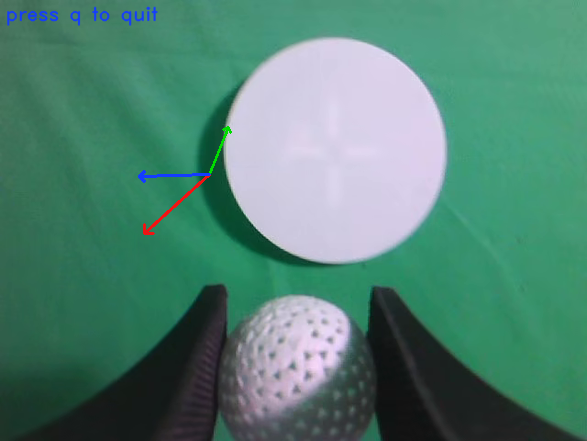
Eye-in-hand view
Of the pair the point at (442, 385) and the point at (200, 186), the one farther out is the point at (200, 186).
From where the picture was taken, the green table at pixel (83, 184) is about 285 mm away.
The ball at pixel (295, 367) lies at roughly 94 mm from the camera.
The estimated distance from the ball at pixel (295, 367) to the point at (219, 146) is 194 mm.
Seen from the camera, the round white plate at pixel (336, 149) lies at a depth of 248 mm.
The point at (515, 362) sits 236 mm from the camera.
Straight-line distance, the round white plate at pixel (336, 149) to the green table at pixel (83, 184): 161 mm.
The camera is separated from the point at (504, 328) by 237 mm.
